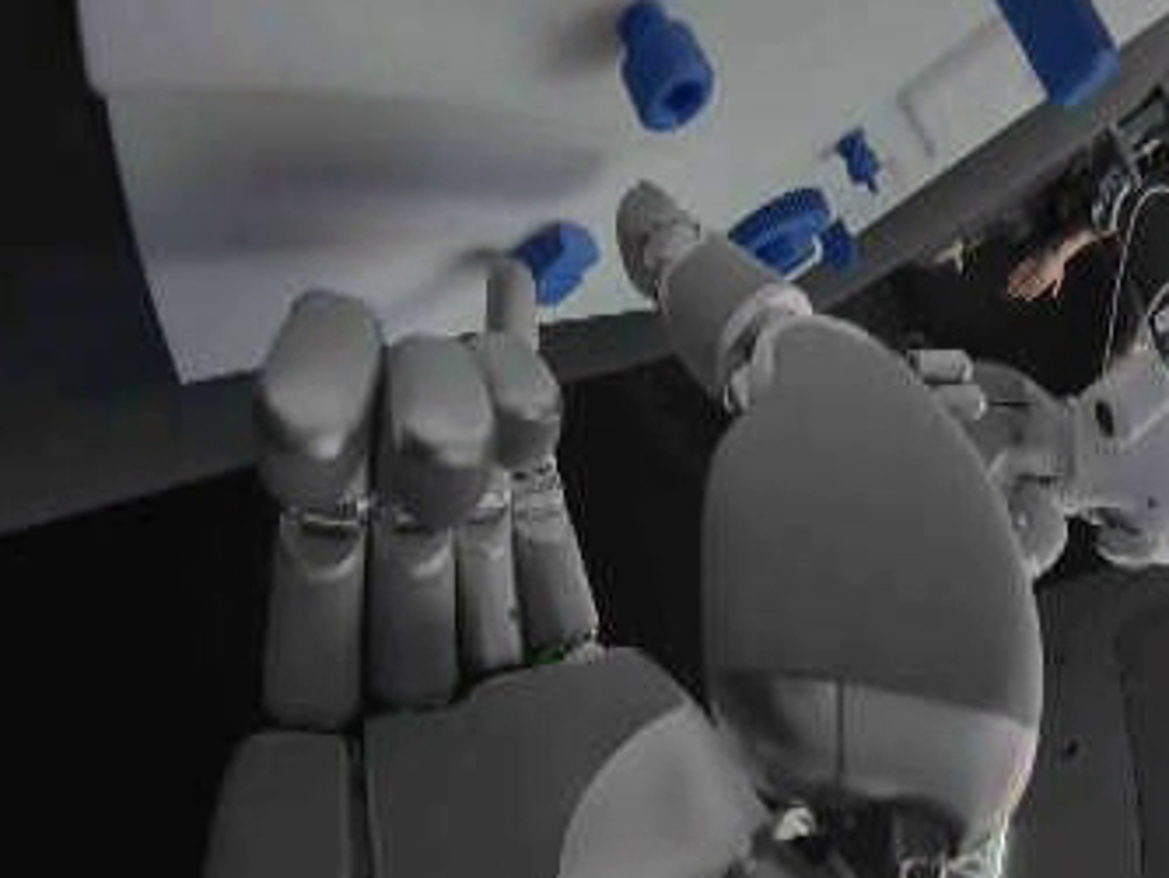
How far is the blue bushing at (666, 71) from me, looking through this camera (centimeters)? Somewhere near 6.3 cm.
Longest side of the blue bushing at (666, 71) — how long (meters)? I'd guess 0.017 m.
